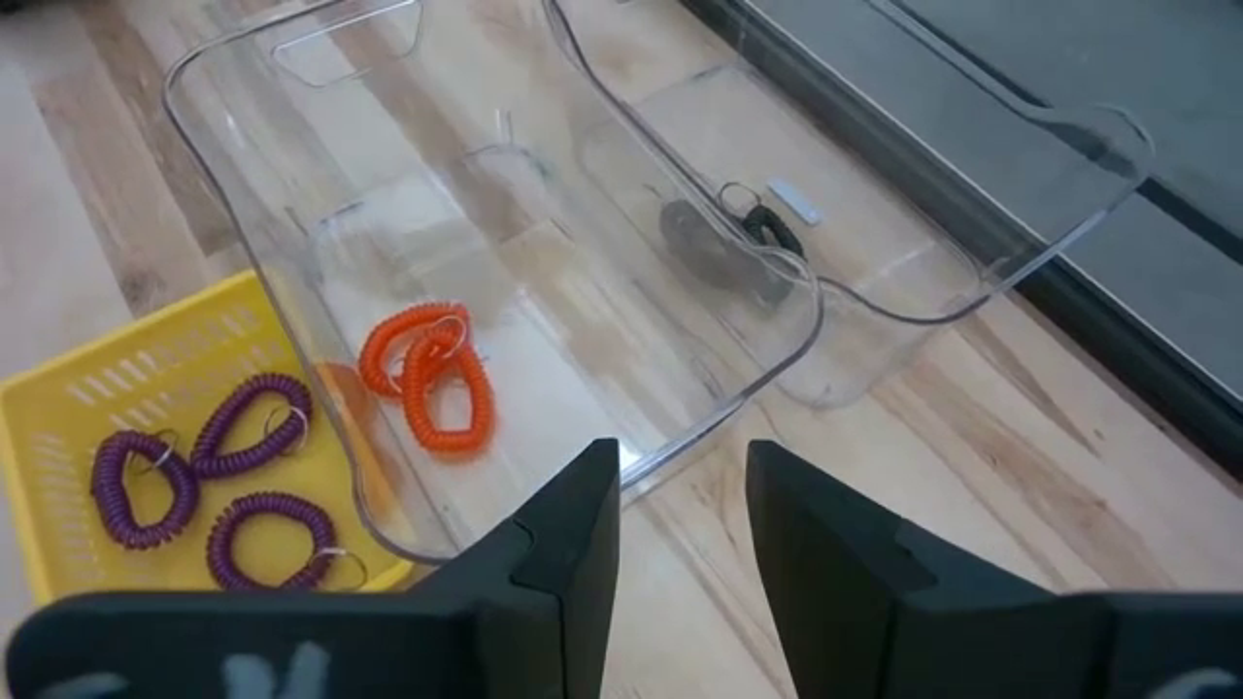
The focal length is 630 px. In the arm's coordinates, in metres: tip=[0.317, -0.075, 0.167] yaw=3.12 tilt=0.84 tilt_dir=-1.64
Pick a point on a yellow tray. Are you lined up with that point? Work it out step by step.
Yellow tray: at (144, 381)
Going straight down, the gripper lands at: (630, 592)
Gap right in the picture ≈ -0.215 m
Gap up in the picture ≈ 0.081 m
Picture right, in the arm's axes = (cos(yaw), sin(yaw)) = (cos(3.12), sin(3.12)) = (-1.000, 0.022)
Picture up, in the arm's axes = (-sin(yaw), cos(yaw)) = (-0.022, -1.000)
Move = gap right * picture right + gap up * picture up = -0.215 * (-1.000, 0.022) + 0.081 * (-0.022, -1.000) = (0.213, -0.086) m
Target = tip + move = (0.317, -0.075) + (0.213, -0.086) = (0.530, -0.161) m
Length of the move = sqrt(0.213^2 + (-0.086)^2) = 0.230 m
Lined up (within 0.02 m)? 0.230 >= 0.02, so no
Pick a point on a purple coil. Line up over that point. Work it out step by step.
Purple coil: at (140, 536)
Going straight down, the gripper lands at: (630, 592)
Gap right in the picture ≈ -0.199 m
Gap up in the picture ≈ 0.017 m
Picture right, in the arm's axes = (cos(yaw), sin(yaw)) = (cos(3.12), sin(3.12)) = (-1.000, 0.022)
Picture up, in the arm's axes = (-sin(yaw), cos(yaw)) = (-0.022, -1.000)
Move = gap right * picture right + gap up * picture up = -0.199 * (-1.000, 0.022) + 0.017 * (-0.022, -1.000) = (0.199, -0.021) m
Target = tip + move = (0.317, -0.075) + (0.199, -0.021) = (0.516, -0.096) m
Length of the move = sqrt(0.199^2 + (-0.021)^2) = 0.200 m
Lined up before the move (within 0.02 m)? 0.200 >= 0.02, so no
